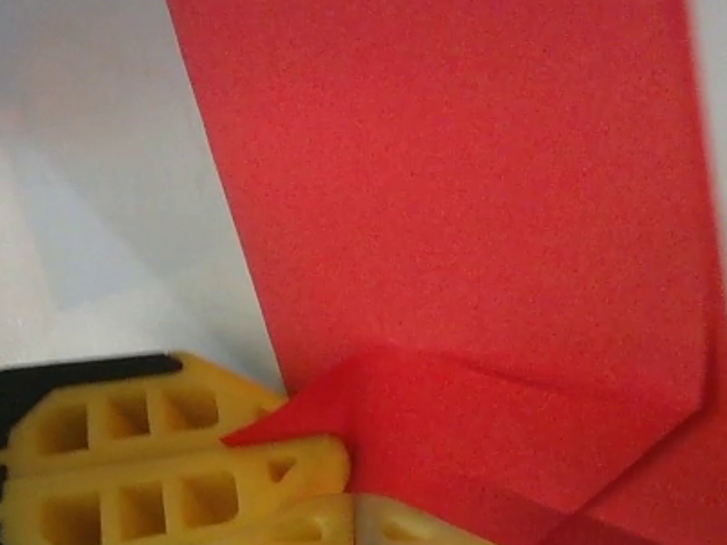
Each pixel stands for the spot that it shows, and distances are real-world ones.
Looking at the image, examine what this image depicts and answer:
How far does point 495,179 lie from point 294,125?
0.146ft

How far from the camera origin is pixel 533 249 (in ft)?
0.32

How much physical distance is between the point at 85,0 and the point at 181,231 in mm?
63

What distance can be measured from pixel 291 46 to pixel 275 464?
76 mm

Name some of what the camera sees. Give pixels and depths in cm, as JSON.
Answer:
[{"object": "sheet", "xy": [457, 132], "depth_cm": 10.0}]

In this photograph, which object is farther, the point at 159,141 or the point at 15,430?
the point at 159,141

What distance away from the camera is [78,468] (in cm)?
12.8

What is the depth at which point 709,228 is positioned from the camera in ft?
0.26

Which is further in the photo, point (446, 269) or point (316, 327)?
point (316, 327)

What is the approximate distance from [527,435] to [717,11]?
0.204 ft

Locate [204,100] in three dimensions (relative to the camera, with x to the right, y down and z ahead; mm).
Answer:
(-33, -36, 147)

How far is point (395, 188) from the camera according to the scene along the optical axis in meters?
0.11

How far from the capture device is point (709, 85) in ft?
0.24

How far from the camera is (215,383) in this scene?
5.71 inches

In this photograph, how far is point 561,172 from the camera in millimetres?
90

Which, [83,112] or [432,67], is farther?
[83,112]

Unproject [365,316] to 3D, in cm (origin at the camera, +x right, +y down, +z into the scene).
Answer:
(0.0, 0.8, 13.0)

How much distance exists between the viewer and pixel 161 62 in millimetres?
157
